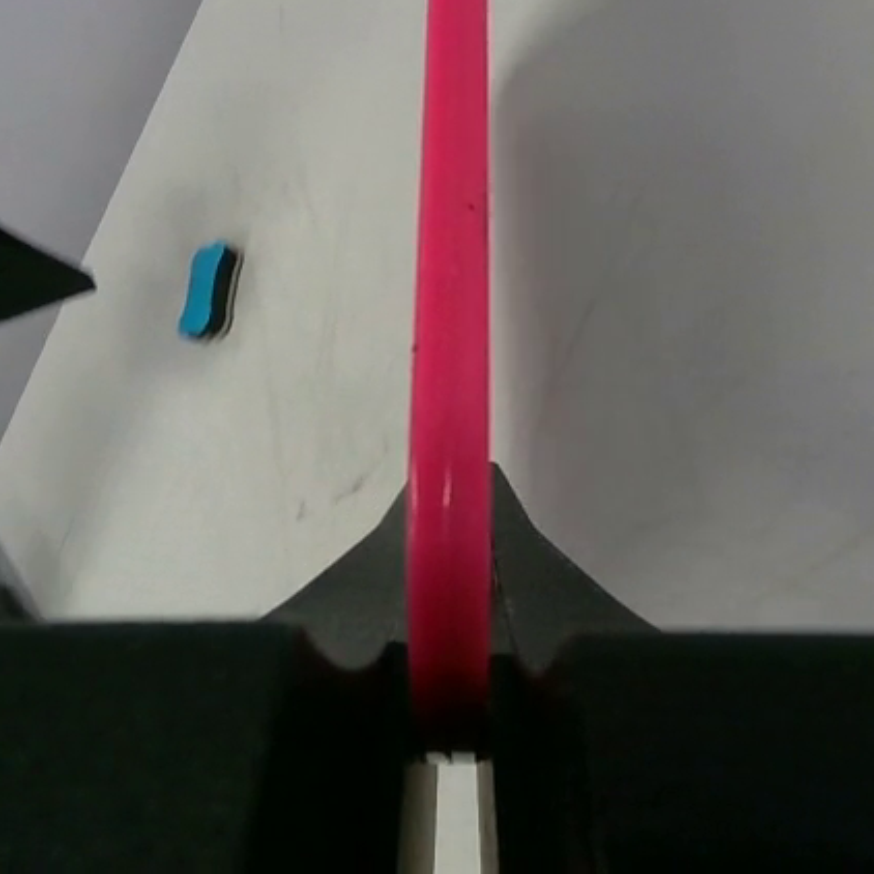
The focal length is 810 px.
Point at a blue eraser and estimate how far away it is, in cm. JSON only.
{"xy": [216, 268], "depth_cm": 57.8}
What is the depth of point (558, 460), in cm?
36.6
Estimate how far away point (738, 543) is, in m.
0.304
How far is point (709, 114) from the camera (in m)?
0.369
